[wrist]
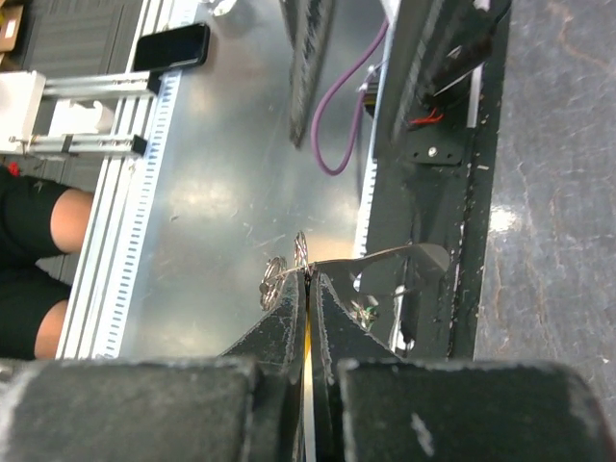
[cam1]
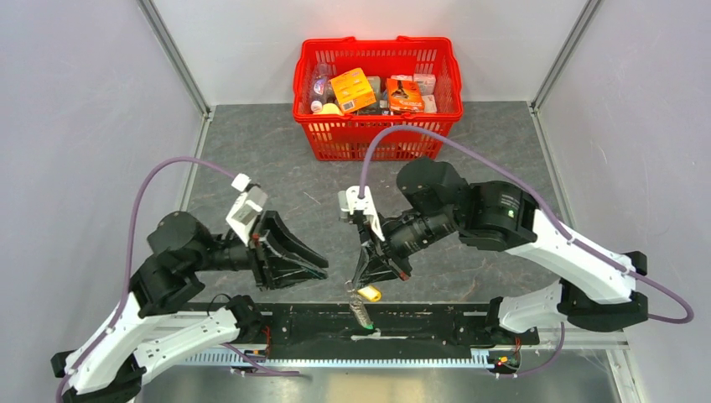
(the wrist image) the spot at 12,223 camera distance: 84.6 centimeters
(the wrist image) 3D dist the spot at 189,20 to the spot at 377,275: 54.3 centimeters
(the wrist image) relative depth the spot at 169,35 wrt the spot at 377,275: 19.1 centimeters
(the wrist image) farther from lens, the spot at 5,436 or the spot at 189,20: the spot at 189,20
